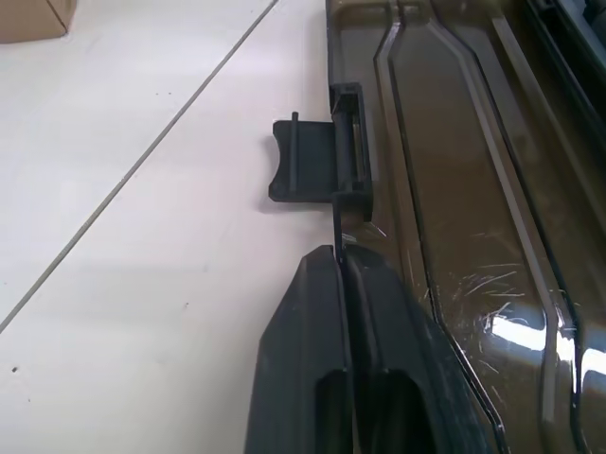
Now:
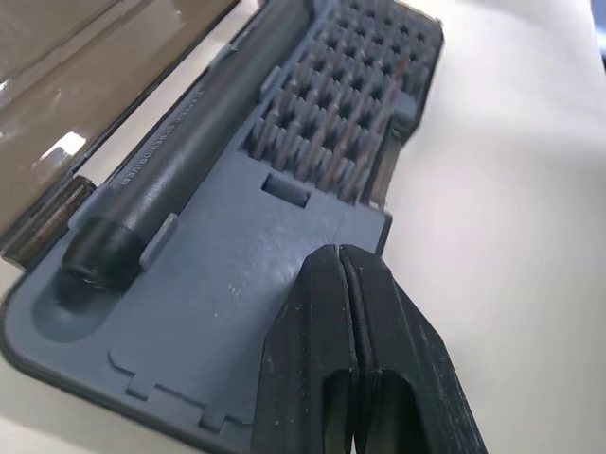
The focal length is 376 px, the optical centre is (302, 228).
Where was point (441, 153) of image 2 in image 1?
out of view
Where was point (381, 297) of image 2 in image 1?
on the gripper
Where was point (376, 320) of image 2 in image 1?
on the gripper
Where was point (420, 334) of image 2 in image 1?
on the gripper
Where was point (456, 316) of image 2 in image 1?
out of view
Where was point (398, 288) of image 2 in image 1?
on the gripper
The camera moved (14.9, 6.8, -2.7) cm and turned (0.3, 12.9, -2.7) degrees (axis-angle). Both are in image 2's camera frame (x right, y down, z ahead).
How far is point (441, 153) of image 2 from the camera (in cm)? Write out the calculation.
Same point in image 1: out of view, so can't triangulate
Depth by eye ≈ 14.7 cm
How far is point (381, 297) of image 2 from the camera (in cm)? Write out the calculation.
Same point in image 1: it moves with the camera, so can't triangulate
Depth by eye ≈ 6.8 cm
